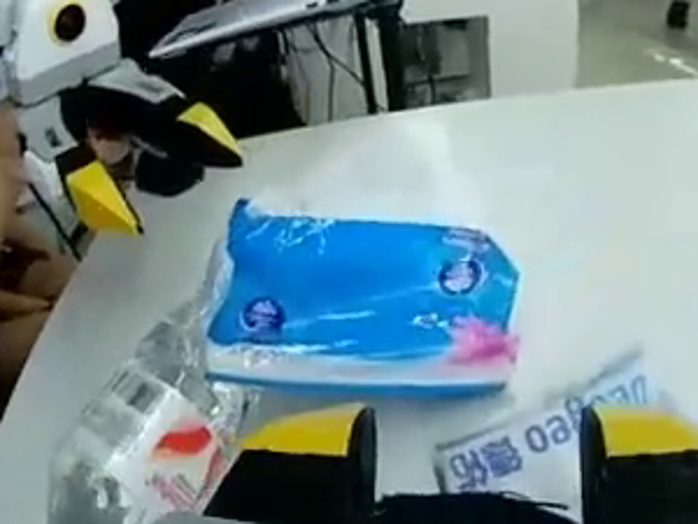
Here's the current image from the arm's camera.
the printed blue-and-white wrapper at pixel x=545, y=443 depth: 18 centimeters
point x=624, y=364 to the printed blue-and-white wrapper at pixel x=545, y=443 dist: 5 centimeters
depth at point x=233, y=518: 7 centimeters
depth order point x=624, y=364 vs point x=222, y=175 - farther: point x=222, y=175
the blue tissue packet at pixel x=366, y=299 depth: 20 centimeters
depth order point x=524, y=492 vs point x=680, y=480 - farther: point x=524, y=492
